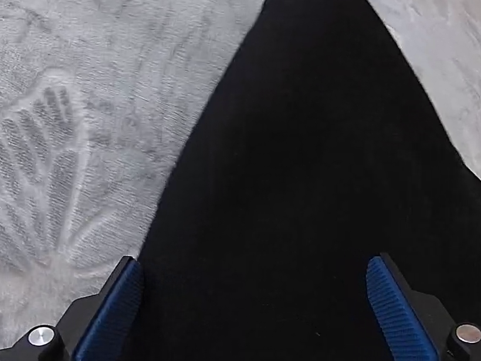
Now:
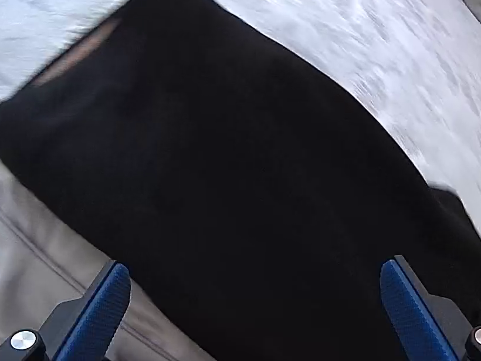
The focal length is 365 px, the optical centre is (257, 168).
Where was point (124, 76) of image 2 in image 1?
out of view
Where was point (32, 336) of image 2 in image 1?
on the gripper
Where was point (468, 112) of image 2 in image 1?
out of view
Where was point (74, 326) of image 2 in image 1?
on the gripper
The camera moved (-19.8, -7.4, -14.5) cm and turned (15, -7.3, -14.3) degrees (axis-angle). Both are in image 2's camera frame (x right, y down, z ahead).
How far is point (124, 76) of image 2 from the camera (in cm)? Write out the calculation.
In image 1: out of view, so can't triangulate
Depth ~ 17.5 cm
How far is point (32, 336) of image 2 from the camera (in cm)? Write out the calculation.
In image 1: it moves with the camera, so can't triangulate
Depth ~ 6.5 cm
